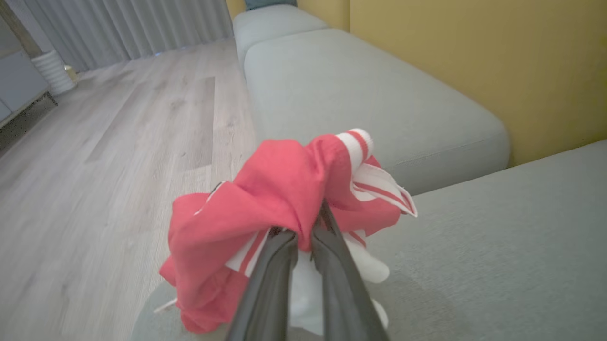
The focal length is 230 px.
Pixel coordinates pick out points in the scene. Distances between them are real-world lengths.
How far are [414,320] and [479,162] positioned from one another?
427 mm

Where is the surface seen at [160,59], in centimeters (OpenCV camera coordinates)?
(-162.4, -126.5, 264.8)

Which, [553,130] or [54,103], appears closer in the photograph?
[553,130]

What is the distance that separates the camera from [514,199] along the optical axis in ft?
1.095

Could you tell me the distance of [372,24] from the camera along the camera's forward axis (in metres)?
1.062

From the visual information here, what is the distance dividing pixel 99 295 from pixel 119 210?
0.369 metres

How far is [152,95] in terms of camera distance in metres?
1.843

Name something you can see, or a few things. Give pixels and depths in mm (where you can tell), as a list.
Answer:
- floor (118, 142): 1369 mm
- garment (279, 190)

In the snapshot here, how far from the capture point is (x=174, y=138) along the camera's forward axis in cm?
131.5

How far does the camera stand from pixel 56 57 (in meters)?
2.126

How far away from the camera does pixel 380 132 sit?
1.691 feet

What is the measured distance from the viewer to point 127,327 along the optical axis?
595 millimetres

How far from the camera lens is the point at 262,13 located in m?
1.847

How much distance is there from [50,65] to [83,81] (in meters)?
0.385

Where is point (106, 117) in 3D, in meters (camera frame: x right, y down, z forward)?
(-1.433, -0.389, 1.660)

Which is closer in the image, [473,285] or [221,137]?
[473,285]

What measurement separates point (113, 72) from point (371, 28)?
2.851 meters

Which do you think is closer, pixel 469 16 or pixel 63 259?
pixel 469 16
